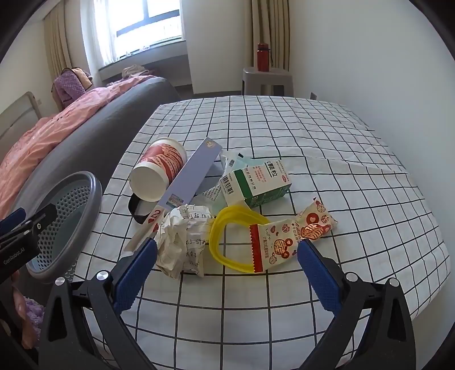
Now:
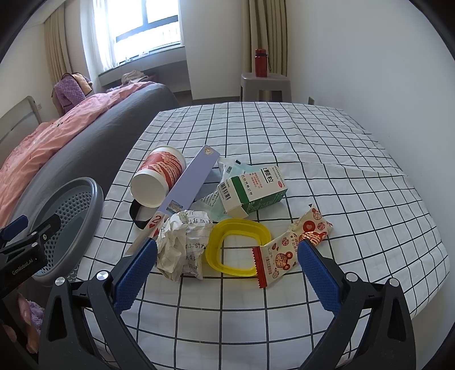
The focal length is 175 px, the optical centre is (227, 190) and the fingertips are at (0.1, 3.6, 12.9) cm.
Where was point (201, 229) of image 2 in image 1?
[203, 224]
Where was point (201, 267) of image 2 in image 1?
[202, 264]
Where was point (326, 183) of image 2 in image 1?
[330, 178]
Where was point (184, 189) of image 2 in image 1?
[185, 183]
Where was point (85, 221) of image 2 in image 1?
[83, 215]
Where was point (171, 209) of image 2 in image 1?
[171, 203]
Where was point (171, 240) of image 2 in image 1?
[170, 235]
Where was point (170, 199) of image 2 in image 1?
[170, 193]
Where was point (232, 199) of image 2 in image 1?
[235, 193]
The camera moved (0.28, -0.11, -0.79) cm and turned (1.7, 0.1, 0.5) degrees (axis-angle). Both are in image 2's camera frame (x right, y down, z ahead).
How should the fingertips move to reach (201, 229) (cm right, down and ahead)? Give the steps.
In image 1: (203, 224)
Lens distortion: small
Corrected for the turn = (203, 224) rotated by (-1.7, -0.1, -0.5) degrees = (203, 230)
Disparity in x = 203 − 201 = 2 px, too small to triangulate
Estimated depth ≈ 17.9 cm
Right of the camera = (x − centre x) × depth ÷ focal length = (201 − 227) × 17.9 ÷ 175 = -2.7 cm
Down from the camera = (y − centre y) × depth ÷ focal length = (229 − 190) × 17.9 ÷ 175 = 4.0 cm
From the fingertips = (right, down, depth) − fingertips = (-2.7, 4.0, 17.9) − (0.1, 3.6, 12.9) = (-2.8, 0.4, 5.0) cm
Would closing now pinch that exact spot? no
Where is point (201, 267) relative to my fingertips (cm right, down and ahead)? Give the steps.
In image 1: (202, 264)
Lens distortion: small
Corrected for the turn = (202, 264) rotated by (-1.7, -0.1, -0.5) degrees = (202, 270)
Disparity in y = 270 − 267 = 3 px, too small to triangulate
Estimated depth ≈ 17.4 cm
Right of the camera ≈ -2.8 cm
Down from the camera ≈ 8.3 cm
From the fingertips = (right, down, depth) − fingertips = (-2.8, 8.3, 17.4) − (0.1, 3.6, 12.9) = (-2.9, 4.7, 4.5) cm
Would closing now pinch that exact spot? no
